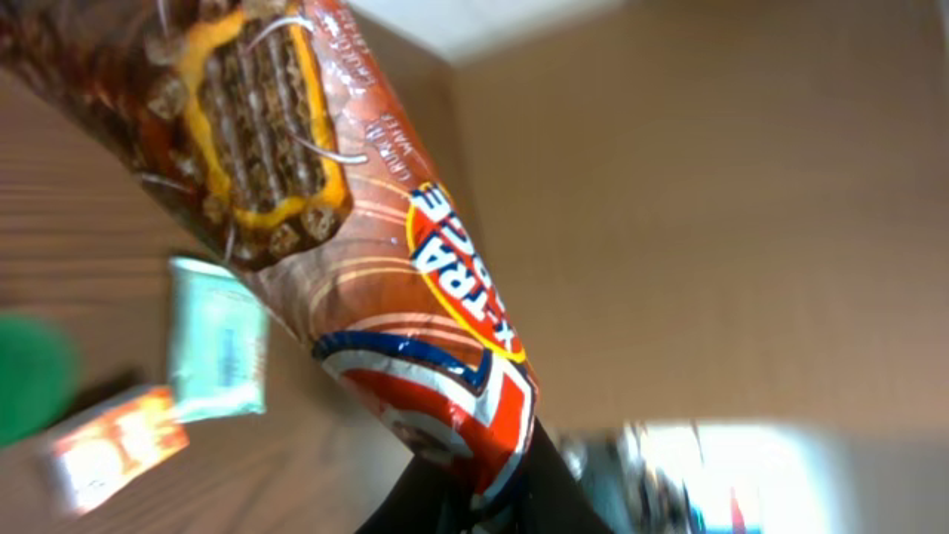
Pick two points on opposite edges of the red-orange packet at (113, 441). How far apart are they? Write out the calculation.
Physical size ≈ 5.9 cm
Opposite edges: (96, 406), (133, 479)
Apparent size = √((133 - 96)² + (479 - 406)²) = 82 px
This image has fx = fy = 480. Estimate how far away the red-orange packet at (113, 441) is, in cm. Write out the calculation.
Depth = focal length × physical size / apparent size = 480 × 5.9 / 82 = 34.5 cm
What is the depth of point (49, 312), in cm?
32.0
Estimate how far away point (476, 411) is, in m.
0.067
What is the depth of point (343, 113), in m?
0.065
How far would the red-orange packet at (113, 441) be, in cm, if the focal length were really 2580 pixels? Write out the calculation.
Depth = focal length × physical size / apparent size = 2580 × 5.9 / 82 = 185.6 cm
